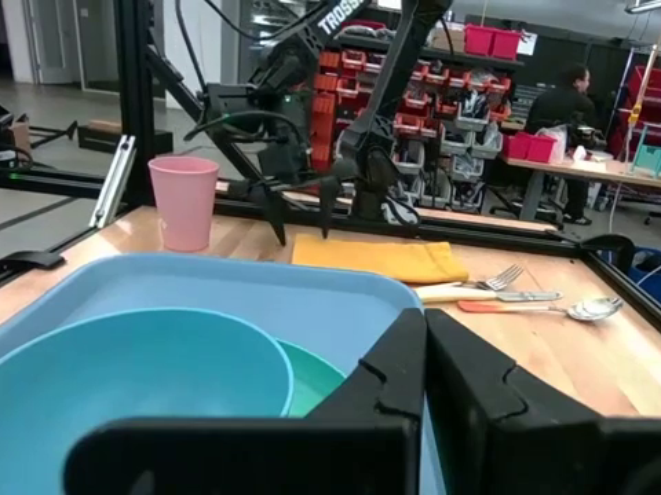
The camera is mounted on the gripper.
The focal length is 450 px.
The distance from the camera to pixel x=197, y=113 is 27.2 inches.
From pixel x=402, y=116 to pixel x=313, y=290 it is 76.9 inches.
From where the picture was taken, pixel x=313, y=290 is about 20.4 inches away.
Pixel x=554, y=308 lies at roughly 21.0 inches from the camera.
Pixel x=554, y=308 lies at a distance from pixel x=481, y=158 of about 72.2 inches.
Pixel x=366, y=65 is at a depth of 89.4 inches.
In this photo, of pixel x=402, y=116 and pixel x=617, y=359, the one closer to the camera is pixel x=617, y=359.
